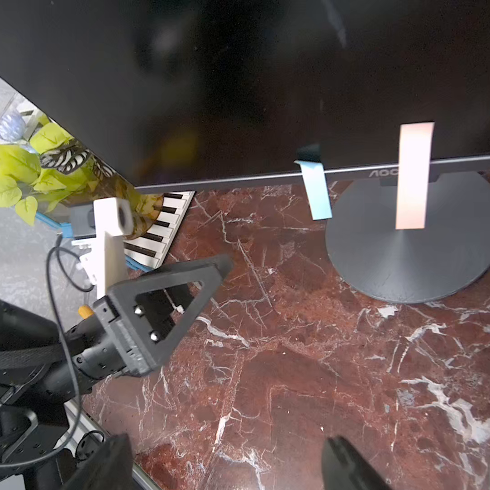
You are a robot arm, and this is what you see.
> State the up/down offset of the pink sticky note at pixel [416, 134] from the gripper's pointing line in the gripper's frame.
a) 2.9in up
b) 2.9in down
a
> State the up/down offset of the blue sticky note at pixel [313, 170] from the gripper's pointing line in the gripper's frame.
a) 1.6in down
b) 1.6in up
b
> How far ahead, along the approach direction, is the pink sticky note at pixel [416, 134] from the gripper fingers?
a) 6.8in
b) 2.3in
c) 11.8in
d) 3.9in
a
> Give me the range from the camera to the blue sticky note at pixel [313, 170].
a) 15.9in
b) 7.7in
c) 11.1in
c
> If you want to line up with the blue sticky note at pixel [313, 170], is it a left or a right move?
a) left
b) right
b
